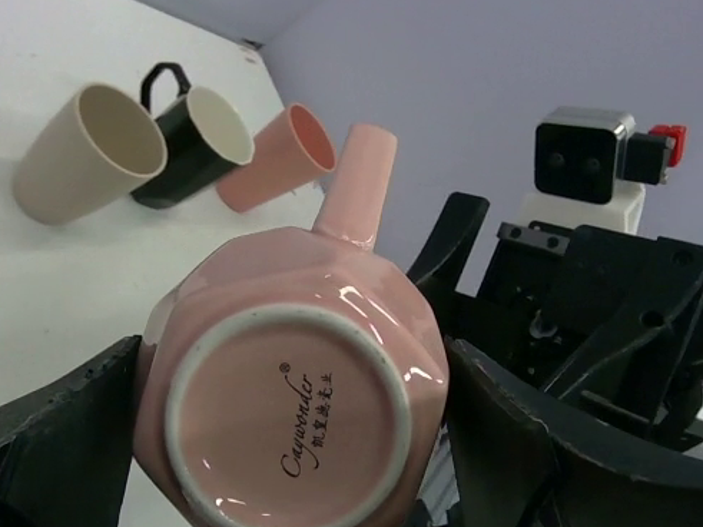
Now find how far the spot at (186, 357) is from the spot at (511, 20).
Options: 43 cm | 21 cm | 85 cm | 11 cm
85 cm
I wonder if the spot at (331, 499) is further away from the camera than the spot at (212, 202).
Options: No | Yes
No
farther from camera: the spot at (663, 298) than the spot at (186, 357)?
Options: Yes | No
Yes
